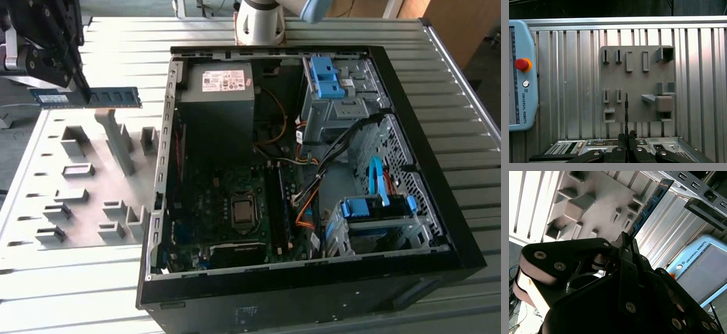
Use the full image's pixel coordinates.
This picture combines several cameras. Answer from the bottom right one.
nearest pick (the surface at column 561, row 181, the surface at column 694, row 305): The surface at column 694, row 305
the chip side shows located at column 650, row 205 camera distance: 14.8 cm
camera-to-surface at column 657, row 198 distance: 14.2 cm
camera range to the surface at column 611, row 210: 36.0 cm
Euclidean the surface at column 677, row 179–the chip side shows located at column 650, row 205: 6.6 cm
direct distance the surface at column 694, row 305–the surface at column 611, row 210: 31.1 cm
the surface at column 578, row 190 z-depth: 33.5 cm
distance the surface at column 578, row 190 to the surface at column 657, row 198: 25.8 cm
